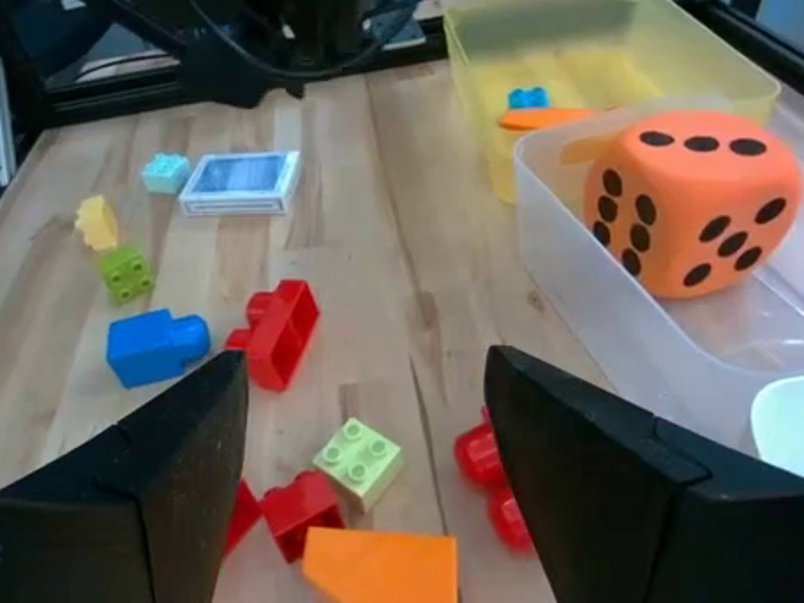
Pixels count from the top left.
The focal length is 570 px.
If you push the orange dotted die at (693,182) sideways from its left side, as seen from the camera, does it move toward the gripper or away from the gripper?
A: toward the gripper
B: away from the gripper
B
To give the orange dotted die at (693,182) more sideways clearance from the orange block at (369,566), which way should the orange dotted die at (693,182) be slid in the image, left or right?
A: right
B: left
A
